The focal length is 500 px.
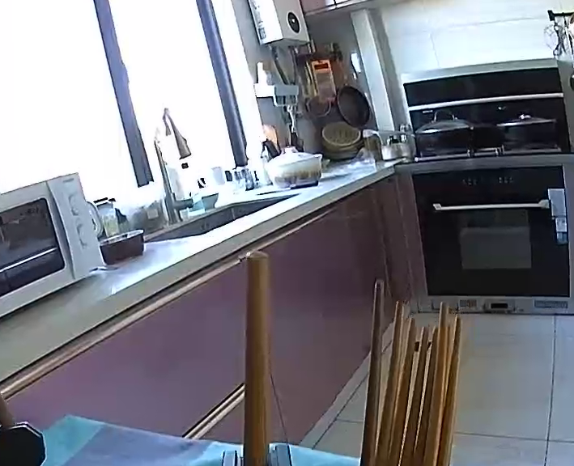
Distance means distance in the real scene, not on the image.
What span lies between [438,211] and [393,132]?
0.64 meters

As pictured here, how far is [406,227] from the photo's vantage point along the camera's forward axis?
2.50m

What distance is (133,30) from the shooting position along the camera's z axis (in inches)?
78.57

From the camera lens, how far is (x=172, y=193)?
1.78 meters

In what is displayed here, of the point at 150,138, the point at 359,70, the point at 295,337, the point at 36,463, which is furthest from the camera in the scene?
the point at 359,70

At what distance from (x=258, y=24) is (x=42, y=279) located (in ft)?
6.65

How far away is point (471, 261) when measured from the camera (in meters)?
2.38

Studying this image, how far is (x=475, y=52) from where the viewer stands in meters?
2.60

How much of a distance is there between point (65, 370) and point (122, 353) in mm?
142

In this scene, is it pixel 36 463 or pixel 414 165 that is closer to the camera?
pixel 36 463

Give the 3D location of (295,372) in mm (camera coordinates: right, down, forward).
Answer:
(27, 426, 1480)

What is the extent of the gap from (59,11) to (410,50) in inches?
76.48

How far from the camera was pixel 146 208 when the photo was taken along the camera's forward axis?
1655 mm

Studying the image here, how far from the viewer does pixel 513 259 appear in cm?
226.9

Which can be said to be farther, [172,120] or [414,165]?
[414,165]

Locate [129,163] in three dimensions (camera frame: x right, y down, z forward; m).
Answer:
(-0.613, -0.292, 1.904)

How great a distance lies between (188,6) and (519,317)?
2275 millimetres

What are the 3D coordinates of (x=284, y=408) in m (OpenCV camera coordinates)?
(-0.004, 0.518, 1.405)

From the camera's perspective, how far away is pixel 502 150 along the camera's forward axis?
2260mm

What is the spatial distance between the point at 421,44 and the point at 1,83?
224.2 centimetres

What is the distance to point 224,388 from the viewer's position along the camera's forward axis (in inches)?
45.59

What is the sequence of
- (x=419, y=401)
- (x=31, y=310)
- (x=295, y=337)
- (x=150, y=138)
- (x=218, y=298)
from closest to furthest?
(x=419, y=401) < (x=31, y=310) < (x=218, y=298) < (x=295, y=337) < (x=150, y=138)
